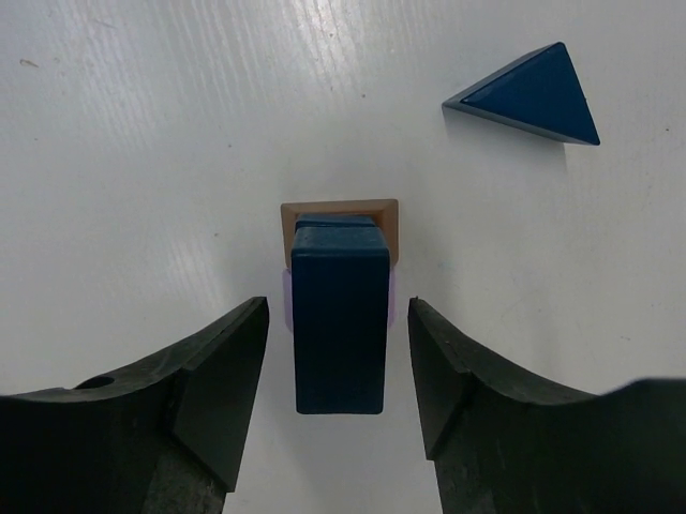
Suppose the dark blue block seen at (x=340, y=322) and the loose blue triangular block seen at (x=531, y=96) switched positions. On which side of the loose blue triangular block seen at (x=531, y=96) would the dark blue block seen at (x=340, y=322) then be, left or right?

Right.

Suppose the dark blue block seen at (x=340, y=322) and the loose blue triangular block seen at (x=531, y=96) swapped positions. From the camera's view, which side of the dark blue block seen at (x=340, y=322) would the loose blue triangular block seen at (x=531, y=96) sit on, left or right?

Left.

